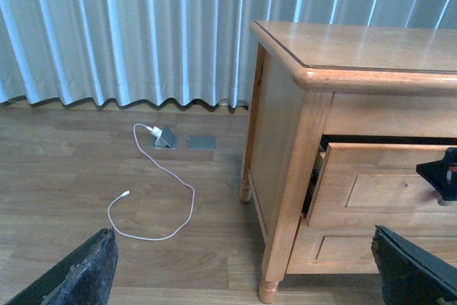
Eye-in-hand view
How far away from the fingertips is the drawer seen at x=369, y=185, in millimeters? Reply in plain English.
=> Distance from the claw tips to the drawer seen at x=369, y=185 is estimated at 446 millimeters.
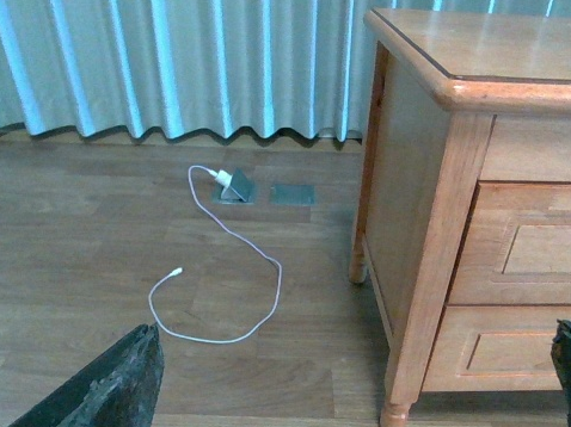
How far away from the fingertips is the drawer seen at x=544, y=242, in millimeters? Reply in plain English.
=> Distance from the claw tips to the drawer seen at x=544, y=242 is estimated at 434 millimeters.
